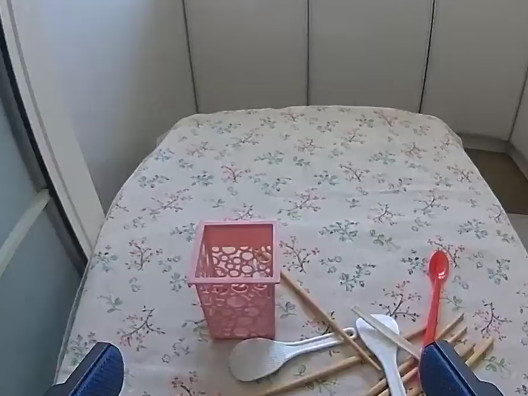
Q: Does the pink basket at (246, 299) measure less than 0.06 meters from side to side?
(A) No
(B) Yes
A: A
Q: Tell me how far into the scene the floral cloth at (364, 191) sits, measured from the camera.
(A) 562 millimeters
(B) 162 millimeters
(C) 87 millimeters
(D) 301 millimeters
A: A
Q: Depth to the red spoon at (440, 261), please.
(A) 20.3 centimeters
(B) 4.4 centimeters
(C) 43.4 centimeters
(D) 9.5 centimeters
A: C
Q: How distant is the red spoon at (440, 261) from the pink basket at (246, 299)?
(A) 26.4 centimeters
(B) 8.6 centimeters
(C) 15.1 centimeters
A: A
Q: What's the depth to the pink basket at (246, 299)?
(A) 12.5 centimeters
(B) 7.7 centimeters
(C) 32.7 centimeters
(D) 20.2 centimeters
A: C
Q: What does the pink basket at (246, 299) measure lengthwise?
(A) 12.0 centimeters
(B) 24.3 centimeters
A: A
